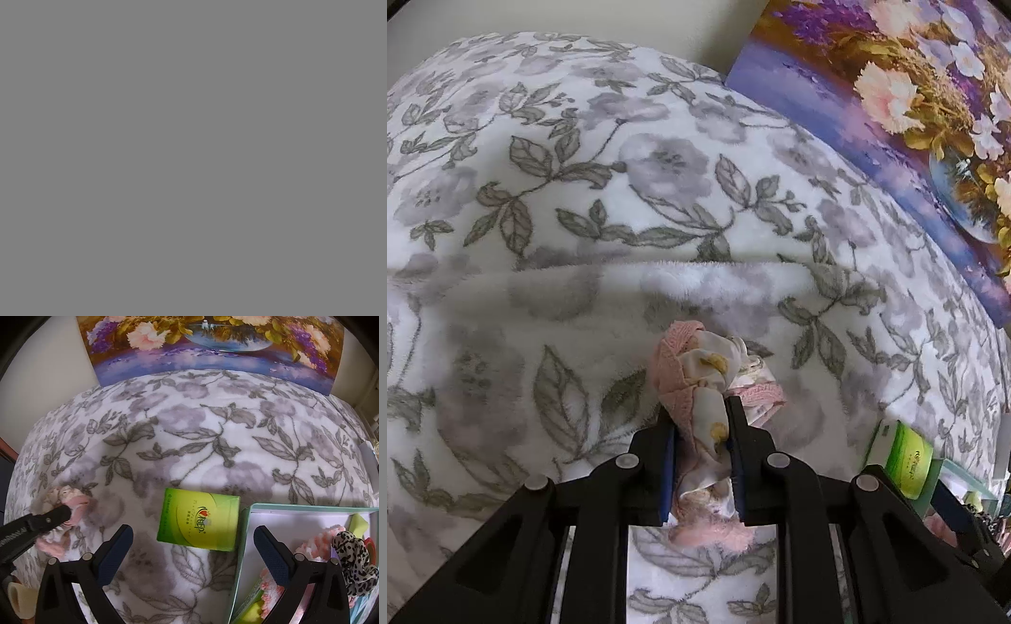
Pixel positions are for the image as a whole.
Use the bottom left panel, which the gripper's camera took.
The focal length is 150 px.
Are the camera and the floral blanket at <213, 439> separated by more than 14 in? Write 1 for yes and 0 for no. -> 0
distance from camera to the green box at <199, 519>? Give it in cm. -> 11.1
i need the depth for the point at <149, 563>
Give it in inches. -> 4.8
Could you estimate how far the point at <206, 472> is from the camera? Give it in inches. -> 5.9
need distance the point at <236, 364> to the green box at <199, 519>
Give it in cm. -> 30.0
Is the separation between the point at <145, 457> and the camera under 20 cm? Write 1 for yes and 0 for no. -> 1
